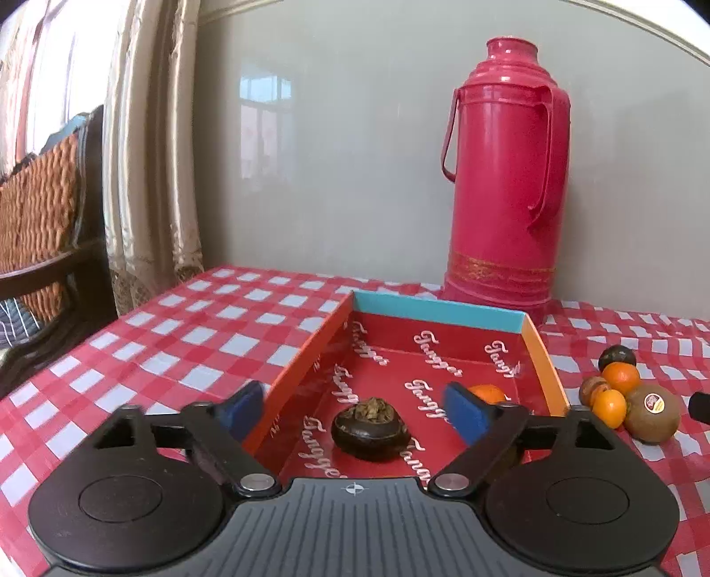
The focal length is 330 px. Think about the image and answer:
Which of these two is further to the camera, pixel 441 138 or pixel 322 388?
pixel 441 138

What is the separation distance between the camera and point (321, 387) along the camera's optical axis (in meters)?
0.25

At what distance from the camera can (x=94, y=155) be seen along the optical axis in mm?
500

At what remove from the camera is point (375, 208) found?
51.9 centimetres

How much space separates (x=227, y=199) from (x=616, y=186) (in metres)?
0.70

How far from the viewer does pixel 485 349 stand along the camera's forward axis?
0.30 m

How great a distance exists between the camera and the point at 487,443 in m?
0.07

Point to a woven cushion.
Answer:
(40, 209)

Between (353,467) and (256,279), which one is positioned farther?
(256,279)

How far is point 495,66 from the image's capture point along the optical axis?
28.2 centimetres

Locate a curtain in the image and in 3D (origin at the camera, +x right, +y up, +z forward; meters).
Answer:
[147, 156], at (-0.376, 0.273, 0.469)

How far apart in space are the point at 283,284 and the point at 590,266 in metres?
0.50

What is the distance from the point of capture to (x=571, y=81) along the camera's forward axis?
0.34 metres

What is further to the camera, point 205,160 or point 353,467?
point 205,160

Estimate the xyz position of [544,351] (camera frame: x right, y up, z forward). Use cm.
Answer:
(13.9, -3.3, 21.4)

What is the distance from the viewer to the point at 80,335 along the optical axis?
0.54m

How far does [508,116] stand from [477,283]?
7.70 inches

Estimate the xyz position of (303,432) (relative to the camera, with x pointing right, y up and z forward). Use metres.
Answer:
(-0.035, -0.087, 0.217)

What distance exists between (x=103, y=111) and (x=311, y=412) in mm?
707
